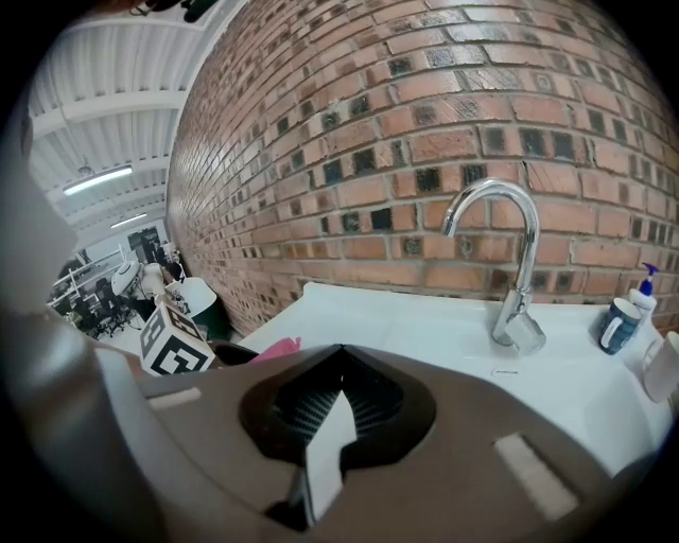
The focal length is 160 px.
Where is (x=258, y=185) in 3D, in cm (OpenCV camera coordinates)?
(-28.9, -28.8, 48.2)

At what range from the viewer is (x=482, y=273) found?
0.25 meters

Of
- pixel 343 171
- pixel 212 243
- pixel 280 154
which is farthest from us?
pixel 212 243

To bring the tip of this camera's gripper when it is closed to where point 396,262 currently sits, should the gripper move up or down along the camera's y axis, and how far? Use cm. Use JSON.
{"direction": "up", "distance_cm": 6.5}

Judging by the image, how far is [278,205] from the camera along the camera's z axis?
0.47 metres

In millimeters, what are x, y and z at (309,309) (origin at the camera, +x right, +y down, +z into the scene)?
(-93, 118, 448)

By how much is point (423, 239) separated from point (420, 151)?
0.16 m

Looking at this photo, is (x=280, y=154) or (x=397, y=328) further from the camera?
(x=280, y=154)

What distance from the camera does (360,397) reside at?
3.30 inches

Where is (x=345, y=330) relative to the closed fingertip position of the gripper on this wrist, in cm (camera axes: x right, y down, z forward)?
(1.6, 9.1, 25.0)

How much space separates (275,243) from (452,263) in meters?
0.53

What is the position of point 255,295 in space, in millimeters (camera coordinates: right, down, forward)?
(-491, 155, 839)

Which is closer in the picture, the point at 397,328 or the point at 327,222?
the point at 397,328

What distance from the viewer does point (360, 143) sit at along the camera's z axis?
27.6cm

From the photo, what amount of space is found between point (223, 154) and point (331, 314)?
2.769 ft

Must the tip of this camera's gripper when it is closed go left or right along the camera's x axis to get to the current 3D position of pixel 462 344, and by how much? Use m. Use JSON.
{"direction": "right", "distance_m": 0.222}

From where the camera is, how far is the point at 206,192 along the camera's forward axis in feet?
2.58

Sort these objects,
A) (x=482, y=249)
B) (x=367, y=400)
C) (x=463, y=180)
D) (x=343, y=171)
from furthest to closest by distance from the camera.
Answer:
(x=343, y=171)
(x=482, y=249)
(x=463, y=180)
(x=367, y=400)

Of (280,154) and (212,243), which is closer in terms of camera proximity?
(280,154)

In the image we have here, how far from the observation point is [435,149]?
214 mm

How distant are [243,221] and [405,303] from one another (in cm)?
69.8

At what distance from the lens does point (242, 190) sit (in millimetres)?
547

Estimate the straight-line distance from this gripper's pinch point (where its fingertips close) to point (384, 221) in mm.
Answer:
276

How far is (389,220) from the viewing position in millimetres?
310

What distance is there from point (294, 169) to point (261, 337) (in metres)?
0.44

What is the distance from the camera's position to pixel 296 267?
1.737 ft

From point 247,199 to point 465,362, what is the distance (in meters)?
0.79
